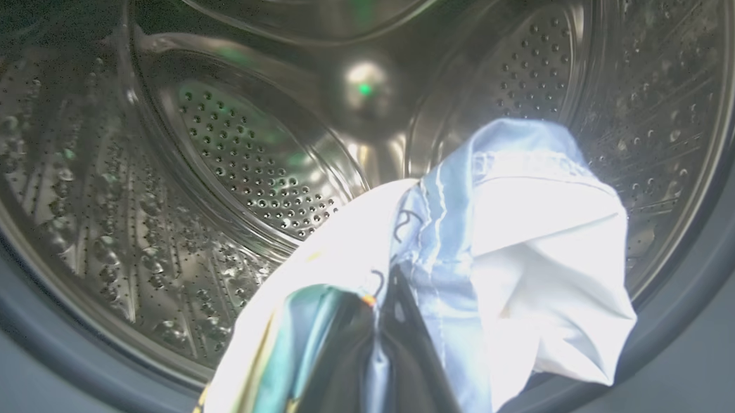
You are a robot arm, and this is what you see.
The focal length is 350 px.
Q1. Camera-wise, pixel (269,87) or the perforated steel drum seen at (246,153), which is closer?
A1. pixel (269,87)

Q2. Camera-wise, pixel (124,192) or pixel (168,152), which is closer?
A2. pixel (124,192)

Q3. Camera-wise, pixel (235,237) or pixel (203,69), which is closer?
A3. pixel (203,69)

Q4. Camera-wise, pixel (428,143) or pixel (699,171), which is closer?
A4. pixel (699,171)

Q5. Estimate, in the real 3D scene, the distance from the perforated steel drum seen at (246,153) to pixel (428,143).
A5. 23.1 centimetres

